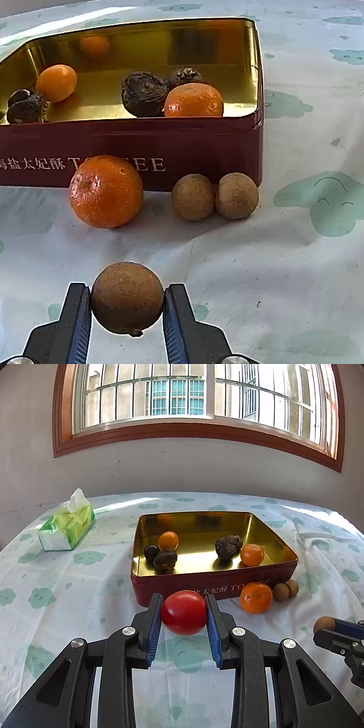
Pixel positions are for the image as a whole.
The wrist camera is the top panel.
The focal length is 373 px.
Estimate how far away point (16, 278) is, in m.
0.197
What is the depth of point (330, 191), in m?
0.191
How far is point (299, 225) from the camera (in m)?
0.182
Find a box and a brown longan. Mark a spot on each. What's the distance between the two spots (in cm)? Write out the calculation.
Box: pixel (37, 150), depth ~ 22.9 cm
Brown longan: pixel (127, 298), depth ~ 11.0 cm
Difference in the image plane ~ 8.3 cm
Depth difference = 22.9 - 11.0 = 11.9 cm
Distance = sqrt(difference in the image plane**2 + depth difference**2) = sqrt(8.3**2 + 11.9**2) = 14.5 cm
